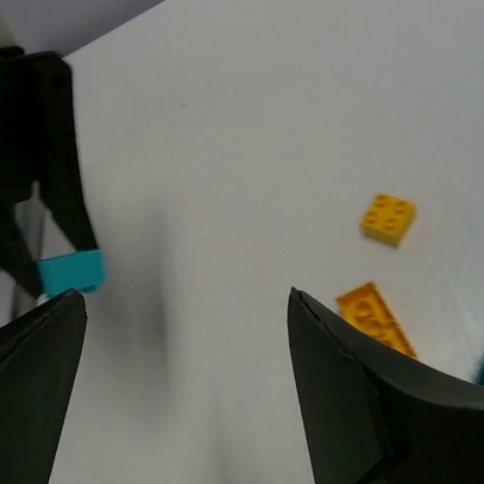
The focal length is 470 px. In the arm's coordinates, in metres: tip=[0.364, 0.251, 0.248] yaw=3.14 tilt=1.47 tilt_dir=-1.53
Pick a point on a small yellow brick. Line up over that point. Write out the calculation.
Small yellow brick: pixel (389, 217)
Where the gripper would land: (328, 433)
Gap right in the image: about 0.072 m
Gap up in the image: about 0.148 m
Image right, in the arm's axes = (cos(yaw), sin(yaw)) = (cos(3.14), sin(3.14)) = (-1.000, 0.002)
Image up, in the arm's axes = (-sin(yaw), cos(yaw)) = (-0.002, -1.000)
Move = gap right * image right + gap up * image up = 0.072 * (-1.000, 0.002) + 0.148 * (-0.002, -1.000) = (-0.072, -0.148) m
Target = tip + move = (0.364, 0.251) + (-0.072, -0.148) = (0.292, 0.103) m
Length of the move = sqrt((-0.072)^2 + (-0.148)^2) = 0.165 m
Already lined up (within 0.02 m)? 0.165 >= 0.02, so no
